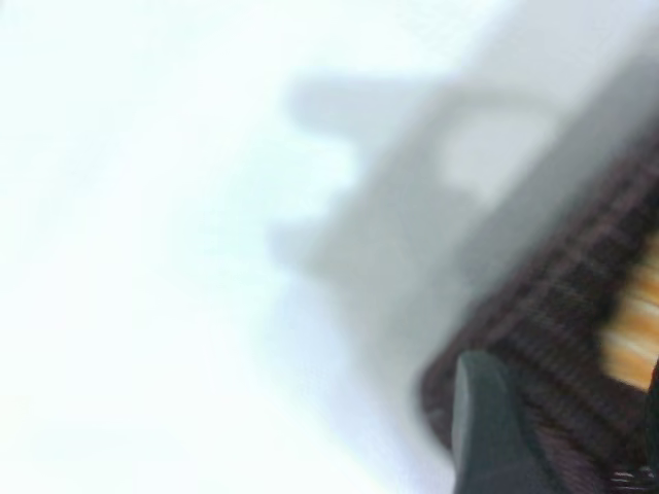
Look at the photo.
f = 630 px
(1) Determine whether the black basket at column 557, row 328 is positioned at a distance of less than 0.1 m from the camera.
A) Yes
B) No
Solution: B
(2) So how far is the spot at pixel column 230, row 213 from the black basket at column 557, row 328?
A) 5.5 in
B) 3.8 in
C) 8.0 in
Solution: C
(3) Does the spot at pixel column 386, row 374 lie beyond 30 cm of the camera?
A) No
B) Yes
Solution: B
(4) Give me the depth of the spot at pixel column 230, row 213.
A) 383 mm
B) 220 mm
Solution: A
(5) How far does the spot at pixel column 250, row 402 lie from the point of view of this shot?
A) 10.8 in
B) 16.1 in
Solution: B
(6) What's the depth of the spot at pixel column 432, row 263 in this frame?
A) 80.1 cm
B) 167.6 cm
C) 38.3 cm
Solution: C
